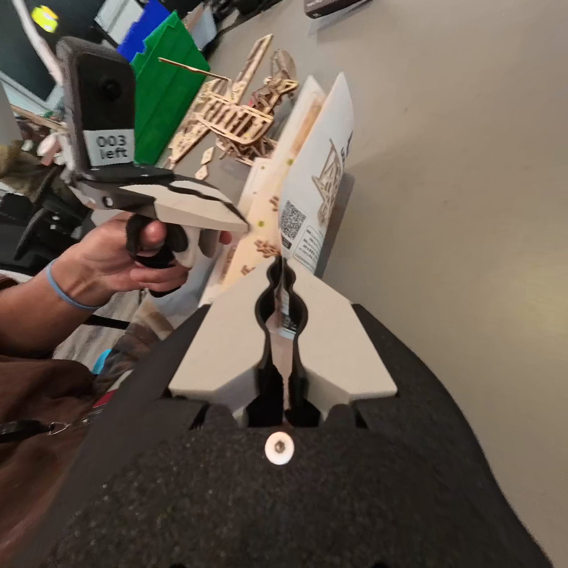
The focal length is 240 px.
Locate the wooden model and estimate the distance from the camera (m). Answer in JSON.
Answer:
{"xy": [243, 123], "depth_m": 0.264}

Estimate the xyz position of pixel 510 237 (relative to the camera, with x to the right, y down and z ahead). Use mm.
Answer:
(130, -26, 136)

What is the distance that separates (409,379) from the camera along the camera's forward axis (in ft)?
0.221

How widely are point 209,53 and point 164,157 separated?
318 millimetres

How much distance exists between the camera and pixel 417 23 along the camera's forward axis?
23.3 cm

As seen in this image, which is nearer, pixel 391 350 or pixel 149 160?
pixel 391 350

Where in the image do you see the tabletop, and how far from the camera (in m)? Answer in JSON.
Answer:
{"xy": [461, 184], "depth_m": 0.161}

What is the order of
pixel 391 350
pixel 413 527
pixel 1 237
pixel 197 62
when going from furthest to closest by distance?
pixel 1 237, pixel 197 62, pixel 391 350, pixel 413 527

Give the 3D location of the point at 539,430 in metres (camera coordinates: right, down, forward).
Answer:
(0.115, 0.066, 0.107)

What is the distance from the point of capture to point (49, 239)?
125.7 cm

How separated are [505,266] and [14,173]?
2420mm

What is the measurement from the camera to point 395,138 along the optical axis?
0.203m

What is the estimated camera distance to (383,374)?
6.9 cm

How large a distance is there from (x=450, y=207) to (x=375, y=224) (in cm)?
4.9

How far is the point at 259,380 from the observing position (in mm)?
71

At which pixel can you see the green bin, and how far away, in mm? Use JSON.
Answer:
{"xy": [166, 89], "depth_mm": 508}

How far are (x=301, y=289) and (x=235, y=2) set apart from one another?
762 mm

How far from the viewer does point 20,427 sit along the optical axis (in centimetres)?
21.5

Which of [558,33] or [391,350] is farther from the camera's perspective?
[558,33]

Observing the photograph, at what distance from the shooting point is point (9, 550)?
0.173 m
